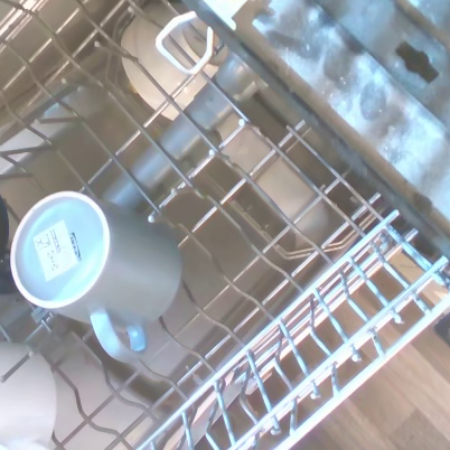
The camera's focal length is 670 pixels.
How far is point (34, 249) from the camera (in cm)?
43.2
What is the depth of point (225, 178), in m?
0.529
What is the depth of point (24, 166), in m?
0.556
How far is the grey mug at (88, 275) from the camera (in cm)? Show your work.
Actual span ≈ 7.7 cm
Edge pixels: (66, 314), (125, 211)
Span in pixels = √((125 - 66)² + (314 - 211)²) = 119 px
Distance from the camera = focal length × actual span / span in pixels = 670 × 7.7 / 119 = 43.4 cm
